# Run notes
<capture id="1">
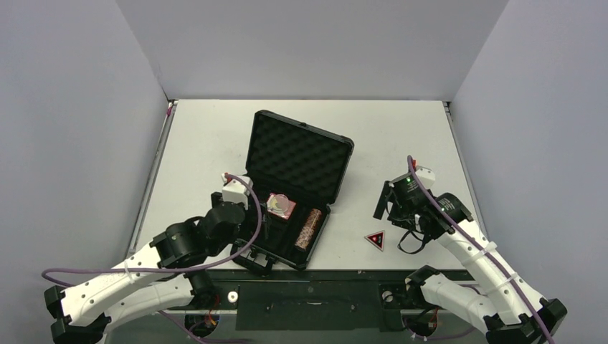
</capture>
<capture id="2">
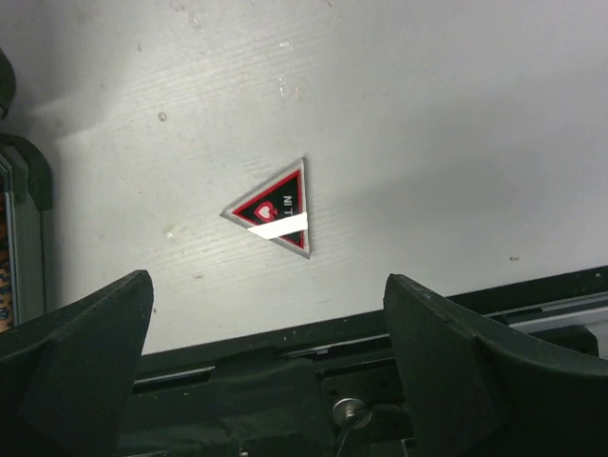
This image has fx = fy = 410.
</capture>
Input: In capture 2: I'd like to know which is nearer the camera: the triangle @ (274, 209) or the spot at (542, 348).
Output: the spot at (542, 348)
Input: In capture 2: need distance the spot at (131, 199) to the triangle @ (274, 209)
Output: roughly 108 mm
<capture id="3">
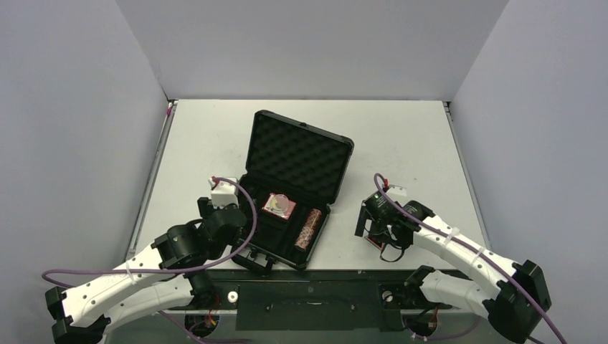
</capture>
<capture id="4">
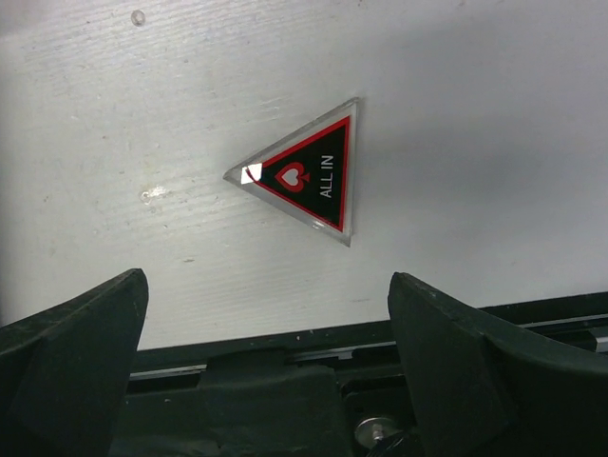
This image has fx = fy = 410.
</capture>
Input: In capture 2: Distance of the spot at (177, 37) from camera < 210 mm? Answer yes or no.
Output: no
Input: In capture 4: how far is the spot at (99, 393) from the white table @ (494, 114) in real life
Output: roughly 187 mm
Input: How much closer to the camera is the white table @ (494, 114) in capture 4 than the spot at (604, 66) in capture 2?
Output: 67 mm
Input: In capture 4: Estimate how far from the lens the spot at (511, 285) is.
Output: roughly 224 mm
